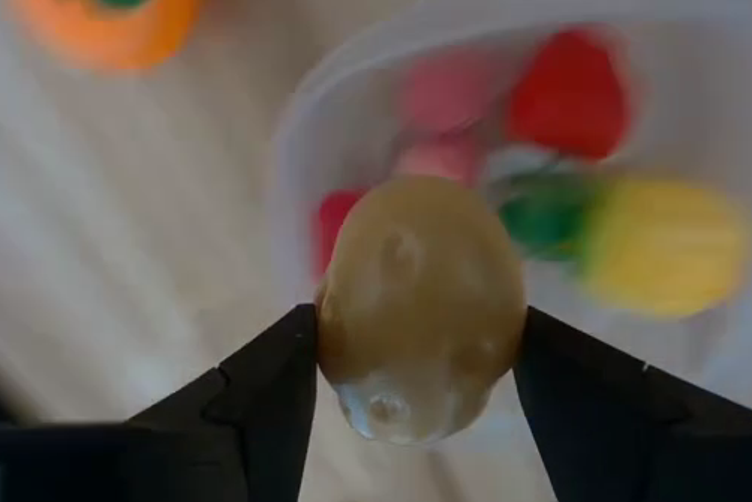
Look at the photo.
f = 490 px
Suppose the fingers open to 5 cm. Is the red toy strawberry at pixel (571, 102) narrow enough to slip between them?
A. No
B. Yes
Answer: B
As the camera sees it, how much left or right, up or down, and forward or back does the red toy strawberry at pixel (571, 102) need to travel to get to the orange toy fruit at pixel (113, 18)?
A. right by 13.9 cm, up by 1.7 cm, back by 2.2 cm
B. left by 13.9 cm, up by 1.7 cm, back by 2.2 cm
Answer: B
